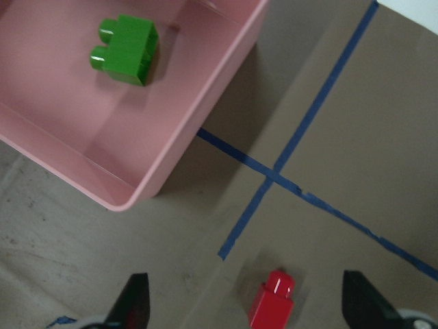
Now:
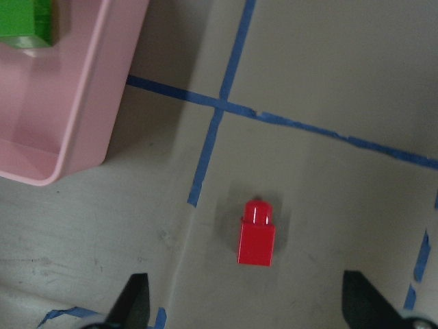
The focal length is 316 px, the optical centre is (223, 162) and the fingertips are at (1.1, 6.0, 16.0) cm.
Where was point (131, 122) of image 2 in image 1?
[190, 168]
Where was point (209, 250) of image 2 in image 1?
[224, 305]
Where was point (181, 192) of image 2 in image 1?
[214, 242]
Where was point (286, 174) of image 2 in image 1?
[314, 255]
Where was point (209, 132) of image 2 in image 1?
[255, 196]
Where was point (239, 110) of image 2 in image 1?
[287, 185]
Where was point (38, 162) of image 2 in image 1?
[109, 184]
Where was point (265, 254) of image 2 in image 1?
[278, 326]
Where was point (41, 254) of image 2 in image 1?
[72, 261]
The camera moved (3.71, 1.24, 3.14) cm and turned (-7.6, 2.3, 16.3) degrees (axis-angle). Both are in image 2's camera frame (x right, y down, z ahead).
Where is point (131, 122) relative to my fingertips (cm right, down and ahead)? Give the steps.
Match in image 1: (190, 168)
Lens distortion: small
Corrected for the turn = (190, 168) rotated by (7.6, -2.3, -16.3) degrees = (174, 137)
Shift in x = 174 − 131 = 43 px
Pixels from centre = 174 − 223 = -49 px
Depth = (focal length × move right − pixels from centre × move ahead) ÷ shift = (316 × 3.71 − (-49) × 3.14) ÷ 43 = (1172.36 − (-153.86)) ÷ 43 = 1326.22 ÷ 43 = 30.8 cm
Right of the camera = (x − centre x) × depth ÷ focal length = (131 − 223) × 30.8 ÷ 316 = -9.0 cm
Down from the camera = (y − centre y) × depth ÷ focal length = (122 − 162) × 30.8 ÷ 316 = -3.9 cm
From the fingertips = (right, down, depth) − fingertips = (-9.0, -3.9, 30.8) − (1.1, 6.0, 16.0) = (-10.1, -9.9, 14.8) cm
Would the fingertips close on that exact spot? no
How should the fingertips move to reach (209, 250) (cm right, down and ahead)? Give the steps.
Match in image 1: (224, 305)
Lens distortion: small
Corrected for the turn = (224, 305) rotated by (7.6, -2.3, -16.3) degrees = (244, 254)
Shift in x = 244 − 209 = 35 px
Pixels from centre = 244 − 223 = 21 px
Depth = (focal length × move right − pixels from centre × move ahead) ÷ shift = (316 × 3.71 − 21 × 3.14) ÷ 35 = (1172.36 − 65.94) ÷ 35 = 1106.42 ÷ 35 = 31.6 cm
Right of the camera = (x − centre x) × depth ÷ focal length = (209 − 223) × 31.6 ÷ 316 = -1.4 cm
Down from the camera = (y − centre y) × depth ÷ focal length = (250 − 162) × 31.6 ÷ 316 = 8.8 cm
From the fingertips = (right, down, depth) − fingertips = (-1.4, 8.8, 31.6) − (1.1, 6.0, 16.0) = (-2.5, 2.8, 15.6) cm
Would the fingertips close on that exact spot? no
